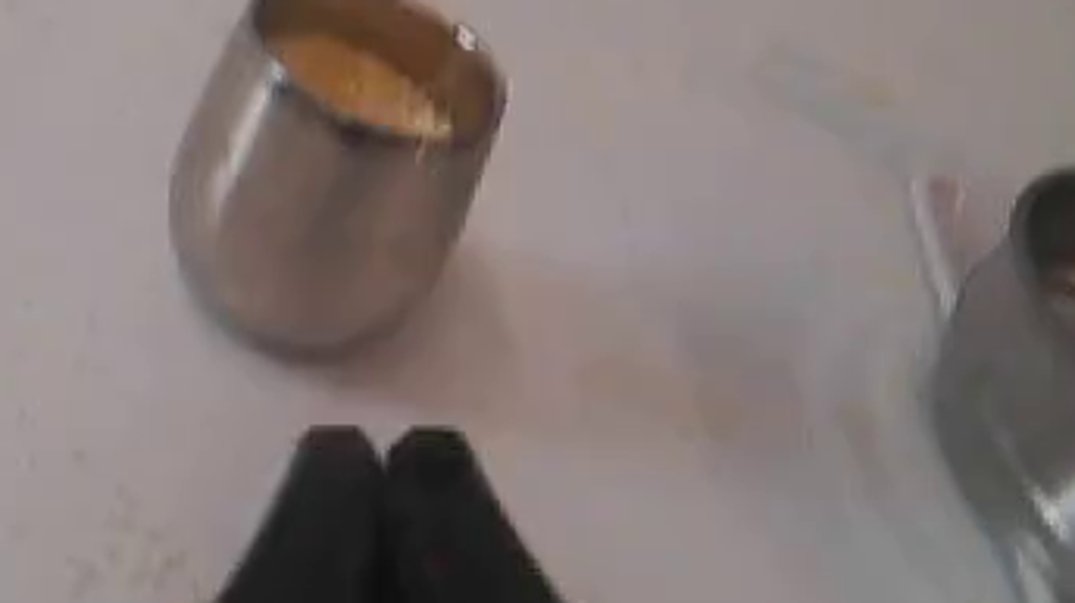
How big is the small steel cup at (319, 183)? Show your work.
True size ≈ 9.5 cm
Opposite edges: (244, 336), (411, 1)
Size in the image = √((411 - 244)² + (336 - 1)²) = 374 px
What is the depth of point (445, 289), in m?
0.422
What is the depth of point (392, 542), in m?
0.096
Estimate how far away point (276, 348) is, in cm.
37.9
